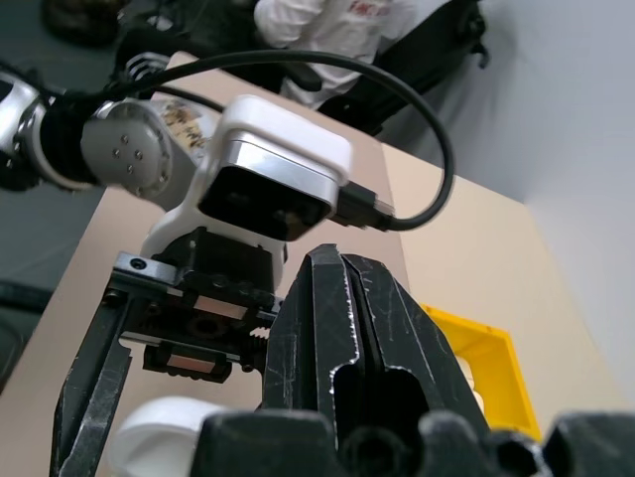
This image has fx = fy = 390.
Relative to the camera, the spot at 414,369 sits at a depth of 6.0 centimeters.
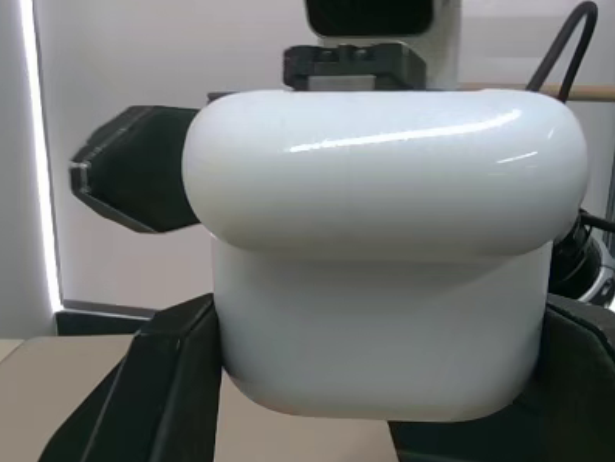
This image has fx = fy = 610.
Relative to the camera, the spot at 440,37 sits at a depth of 17.3 centimeters.
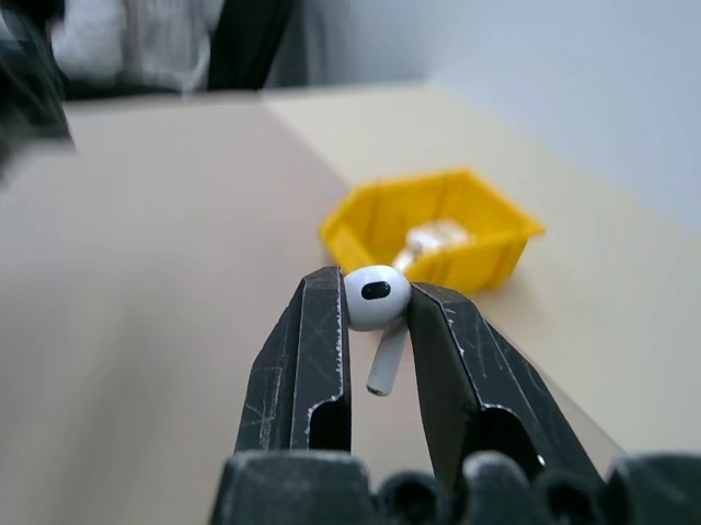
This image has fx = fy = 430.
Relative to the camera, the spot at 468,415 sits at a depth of 6.0 centimeters.
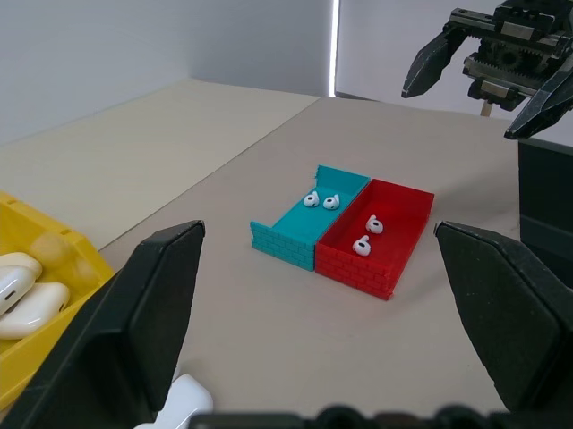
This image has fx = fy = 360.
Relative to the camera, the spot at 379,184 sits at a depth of 39.6 centimeters.
